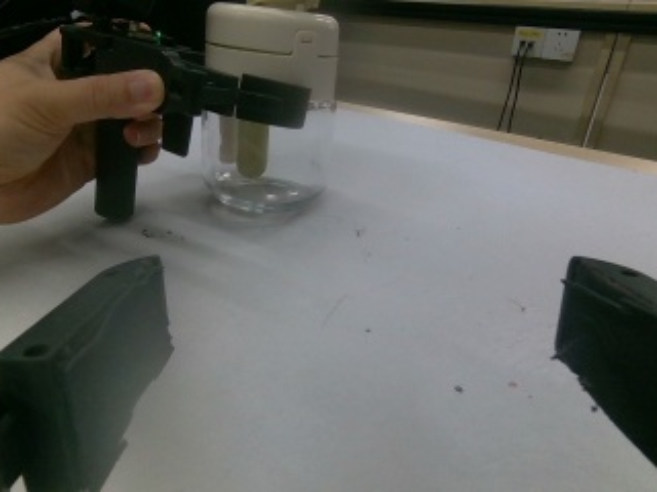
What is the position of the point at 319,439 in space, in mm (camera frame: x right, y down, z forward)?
(-3, 68, 156)

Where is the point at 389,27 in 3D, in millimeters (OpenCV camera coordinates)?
(198, -716, 1459)

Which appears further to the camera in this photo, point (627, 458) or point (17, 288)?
point (17, 288)

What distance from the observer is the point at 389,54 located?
1.500 meters

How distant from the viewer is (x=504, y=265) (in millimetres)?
249

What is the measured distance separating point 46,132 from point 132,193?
7.3 centimetres

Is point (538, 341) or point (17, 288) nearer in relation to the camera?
point (538, 341)

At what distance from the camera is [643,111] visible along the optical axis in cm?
123.2

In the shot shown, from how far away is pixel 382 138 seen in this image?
16.81 inches

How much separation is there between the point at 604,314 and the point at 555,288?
16.6 centimetres

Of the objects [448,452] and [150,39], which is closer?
[448,452]

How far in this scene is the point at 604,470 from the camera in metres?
0.147

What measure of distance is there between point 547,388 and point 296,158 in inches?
7.16

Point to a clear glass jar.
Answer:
(265, 171)

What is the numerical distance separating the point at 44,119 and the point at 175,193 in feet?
0.407

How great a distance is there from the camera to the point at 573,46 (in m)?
1.234

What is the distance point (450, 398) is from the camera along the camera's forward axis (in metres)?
0.171

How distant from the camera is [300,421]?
0.162 metres
